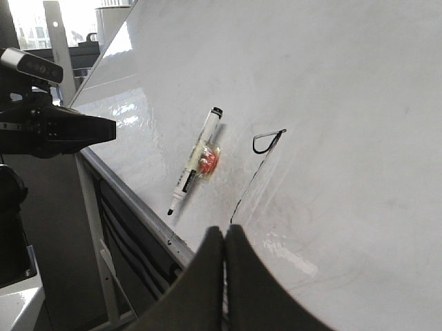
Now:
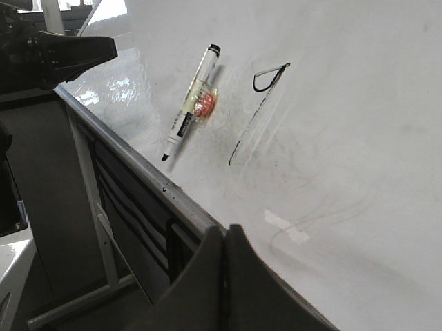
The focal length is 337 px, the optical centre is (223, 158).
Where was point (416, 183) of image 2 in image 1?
[400, 256]
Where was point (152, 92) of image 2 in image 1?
[158, 144]
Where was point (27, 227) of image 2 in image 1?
[37, 273]
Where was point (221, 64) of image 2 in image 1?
[223, 123]
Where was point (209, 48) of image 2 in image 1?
[212, 111]
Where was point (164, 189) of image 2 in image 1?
[169, 243]
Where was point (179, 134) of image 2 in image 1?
[183, 190]
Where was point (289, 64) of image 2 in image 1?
[285, 130]
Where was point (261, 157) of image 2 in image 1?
[260, 218]
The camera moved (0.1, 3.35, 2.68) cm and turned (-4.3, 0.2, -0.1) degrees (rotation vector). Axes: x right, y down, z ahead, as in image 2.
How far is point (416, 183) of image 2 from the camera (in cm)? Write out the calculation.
Same point in image 1: (400, 256)
Lens distortion: small
Corrected for the turn = (400, 256) rotated by (4.3, -0.2, 0.1) degrees = (395, 229)
Parallax in y = 229 - 183 = 46 px
Pixels from centre = 229 - 158 = 71 px
Depth = (focal length * move down - pixels from centre * move ahead) / parallax = (337 * 3.35 - 71 * 2.68) / 46 = (1128.95 - 190.28) / 46 = 938.67 / 46 = 20.4 cm
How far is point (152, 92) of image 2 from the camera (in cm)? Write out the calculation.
Same point in image 1: (158, 144)
Lens distortion: small
Corrected for the turn = (158, 144) rotated by (4.3, -0.2, 0.1) degrees = (156, 118)
Parallax in y = 118 - 92 = 26 px
Pixels from centre = 118 - 158 = -40 px
Depth = (focal length * move down - pixels from centre * move ahead) / parallax = (337 * 3.35 - (-40) * 2.68) / 26 = (1128.95 - (-107.2)) / 26 = 1236.15 / 26 = 47.5 cm
